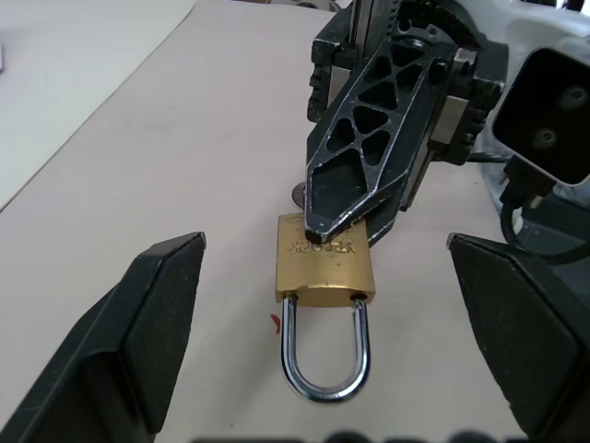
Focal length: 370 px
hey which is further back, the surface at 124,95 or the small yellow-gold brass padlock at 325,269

surface at 124,95

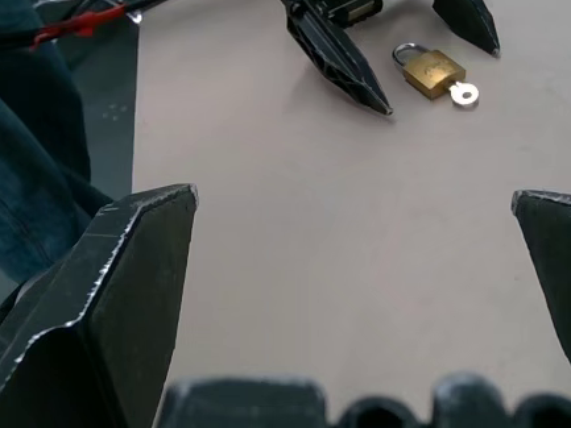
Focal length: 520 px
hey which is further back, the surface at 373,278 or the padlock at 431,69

padlock at 431,69

